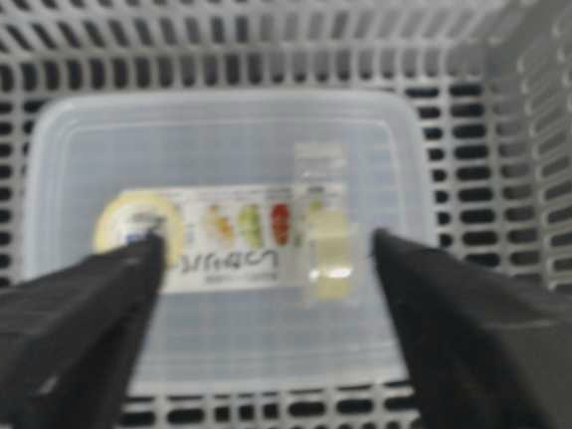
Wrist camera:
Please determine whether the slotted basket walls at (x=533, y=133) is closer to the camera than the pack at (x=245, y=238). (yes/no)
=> No
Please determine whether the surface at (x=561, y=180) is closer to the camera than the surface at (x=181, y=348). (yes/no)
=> No
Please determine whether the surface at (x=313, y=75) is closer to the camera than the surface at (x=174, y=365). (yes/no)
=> No
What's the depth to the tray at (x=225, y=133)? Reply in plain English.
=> Close to 0.340 m.
